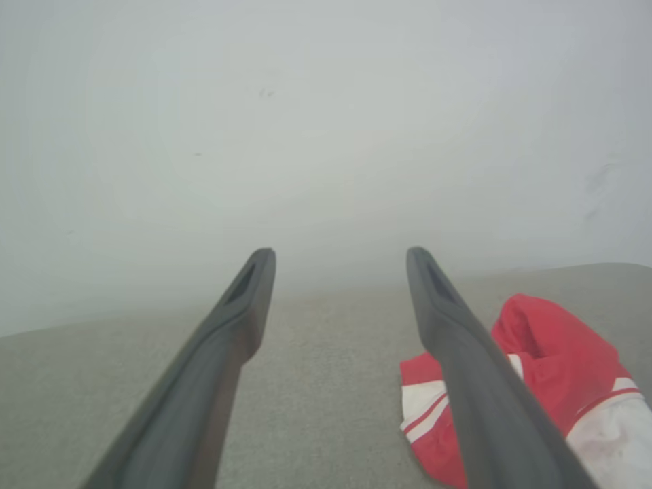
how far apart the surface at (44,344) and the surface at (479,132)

Around 709 mm, point to point.

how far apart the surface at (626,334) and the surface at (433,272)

Around 463 mm, point to point.

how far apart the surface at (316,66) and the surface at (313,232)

Around 275 mm, point to point.

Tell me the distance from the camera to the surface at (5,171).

The camera is 485 mm from the surface at (5,171).

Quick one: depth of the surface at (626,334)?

378 mm.

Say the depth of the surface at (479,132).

Approximately 589 mm.

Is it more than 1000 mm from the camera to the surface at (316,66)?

No

